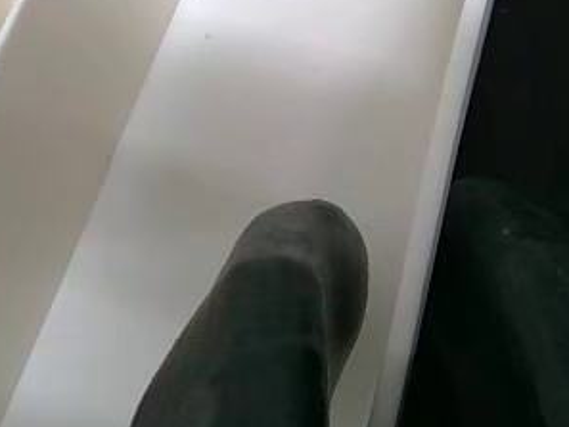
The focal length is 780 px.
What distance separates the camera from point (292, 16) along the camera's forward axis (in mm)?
150

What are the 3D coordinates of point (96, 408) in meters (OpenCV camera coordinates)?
(-0.028, 0.029, 0.120)

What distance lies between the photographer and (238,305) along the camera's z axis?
0.230ft

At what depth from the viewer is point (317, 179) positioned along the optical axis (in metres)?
0.130

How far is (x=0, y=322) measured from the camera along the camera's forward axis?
0.409ft

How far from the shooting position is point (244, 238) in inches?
3.65

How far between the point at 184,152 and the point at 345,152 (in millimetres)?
31

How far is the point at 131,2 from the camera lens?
0.476 ft

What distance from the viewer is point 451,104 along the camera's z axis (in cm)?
8.8

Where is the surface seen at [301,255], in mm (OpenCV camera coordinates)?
(2, 4, 76)

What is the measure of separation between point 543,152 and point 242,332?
7.4 cm

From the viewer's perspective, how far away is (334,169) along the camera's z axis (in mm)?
130

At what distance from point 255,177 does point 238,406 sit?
0.079m

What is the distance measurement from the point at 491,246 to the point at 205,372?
2.9cm

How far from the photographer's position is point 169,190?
138 millimetres

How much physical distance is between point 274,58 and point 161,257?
0.045 metres

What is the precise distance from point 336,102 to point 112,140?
0.041m

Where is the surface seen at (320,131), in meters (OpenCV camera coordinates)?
(0.006, -0.015, 0.136)
